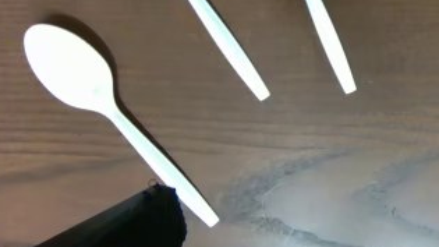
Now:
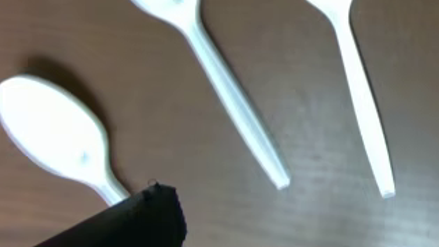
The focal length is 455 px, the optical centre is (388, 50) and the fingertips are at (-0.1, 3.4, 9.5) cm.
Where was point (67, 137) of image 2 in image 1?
[82, 74]
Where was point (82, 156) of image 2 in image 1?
[95, 89]
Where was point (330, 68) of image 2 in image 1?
out of view
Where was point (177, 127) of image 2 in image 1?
[173, 59]
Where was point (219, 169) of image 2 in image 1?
[209, 93]
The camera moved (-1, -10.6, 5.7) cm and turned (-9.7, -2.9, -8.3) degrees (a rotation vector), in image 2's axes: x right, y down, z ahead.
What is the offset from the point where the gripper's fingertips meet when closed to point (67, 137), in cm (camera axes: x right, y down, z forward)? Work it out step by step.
Match in image 1: (82, 74)
Lens distortion: small
With the camera's turn undone = (82, 74) rotated by (9.7, 2.9, 8.3) degrees = (116, -45)
Parallax in y = -45 - 137 = -182 px
Pixels from centre = -45 - 50 = -95 px
Depth = (focal length · move down - pixels from centre · move ahead) / parallax = (455 · (-10.6) - (-95) · 5.7) / (-182) = (-4823 - (-541.5)) / (-182) = -4281.5 / (-182) = 23.5 cm
Right of the camera ≈ -16.8 cm
Down from the camera ≈ 4.5 cm
Offset = (right, down, depth) - fingertips = (-16.8, 4.5, 23.5) - (-0.1, 3.4, 9.5) = (-16.7, 1.1, 14.0) cm
Between the fingers? no
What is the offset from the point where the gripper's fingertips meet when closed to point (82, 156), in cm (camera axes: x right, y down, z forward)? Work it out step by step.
Match in image 1: (95, 89)
Lens distortion: small
With the camera's turn undone = (95, 89) rotated by (9.7, 2.9, 8.3) degrees = (128, -28)
Parallax in y = -28 - 156 = -184 px
Pixels from centre = -28 - 50 = -78 px
Depth = (focal length · move down - pixels from centre · move ahead) / parallax = (455 · (-10.6) - (-78) · 5.7) / (-184) = (-4823 - (-444.6)) / (-184) = -4378.4 / (-184) = 23.8 cm
Right of the camera ≈ -16.2 cm
Down from the camera ≈ 5.6 cm
Offset = (right, down, depth) - fingertips = (-16.2, 5.6, 23.8) - (-0.1, 3.4, 9.5) = (-16.1, 2.2, 14.3) cm
Between the fingers? no
